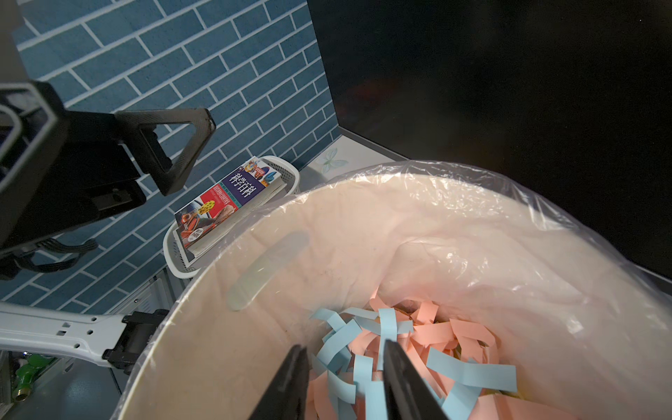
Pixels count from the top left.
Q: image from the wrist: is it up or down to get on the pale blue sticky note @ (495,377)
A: down
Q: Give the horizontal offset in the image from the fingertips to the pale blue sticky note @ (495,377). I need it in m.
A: 0.135 right
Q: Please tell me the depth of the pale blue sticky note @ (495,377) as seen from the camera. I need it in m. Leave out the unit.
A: 0.204
